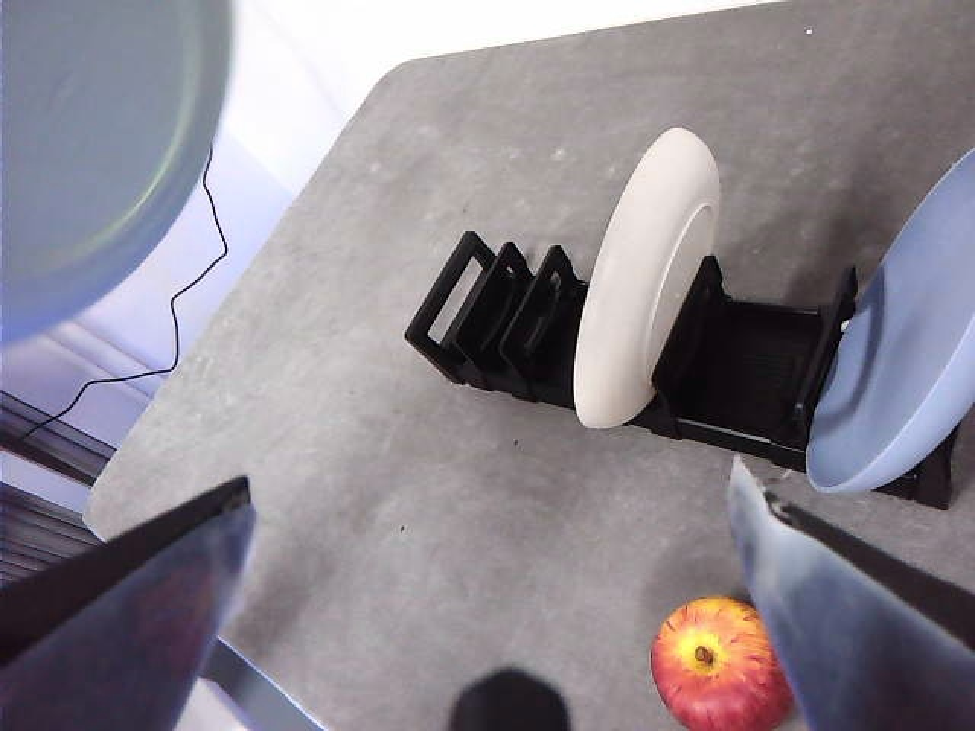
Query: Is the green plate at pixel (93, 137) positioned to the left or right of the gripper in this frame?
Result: left
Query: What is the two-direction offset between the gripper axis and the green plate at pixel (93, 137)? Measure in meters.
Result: left 0.121 meters / up 0.061 meters
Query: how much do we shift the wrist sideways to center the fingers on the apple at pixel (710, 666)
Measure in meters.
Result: right 0.108 meters
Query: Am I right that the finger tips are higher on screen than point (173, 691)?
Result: yes
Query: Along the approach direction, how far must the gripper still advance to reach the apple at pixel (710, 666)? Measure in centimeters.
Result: 15.7 centimeters
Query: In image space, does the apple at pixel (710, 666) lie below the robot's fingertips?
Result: yes
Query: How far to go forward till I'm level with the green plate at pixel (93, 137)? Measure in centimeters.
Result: 10.2 centimeters
